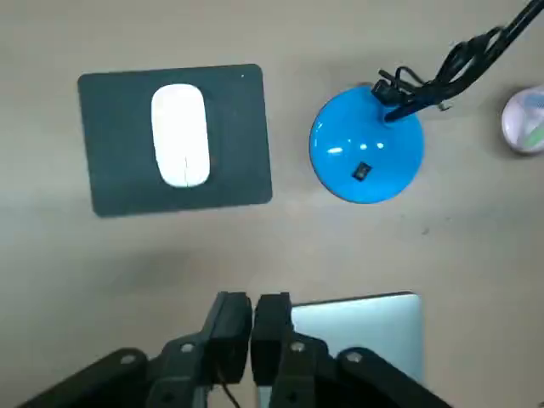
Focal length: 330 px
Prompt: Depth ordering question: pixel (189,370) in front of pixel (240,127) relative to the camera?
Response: yes

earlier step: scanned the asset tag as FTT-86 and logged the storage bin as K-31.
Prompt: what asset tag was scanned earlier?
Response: FTT-86

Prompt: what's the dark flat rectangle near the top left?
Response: a mouse pad

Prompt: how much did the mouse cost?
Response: i can't tell its price from the photo.

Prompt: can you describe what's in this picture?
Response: a robot gripper is over a pale table with a white mouse on a dark mouse pad, a blue round lamp base with a black arm, a silver laptop-like object and part of a small pale container.

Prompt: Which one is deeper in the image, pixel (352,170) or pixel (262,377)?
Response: pixel (352,170)

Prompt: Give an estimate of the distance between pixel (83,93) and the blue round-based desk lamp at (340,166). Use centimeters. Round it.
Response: 30 centimetres

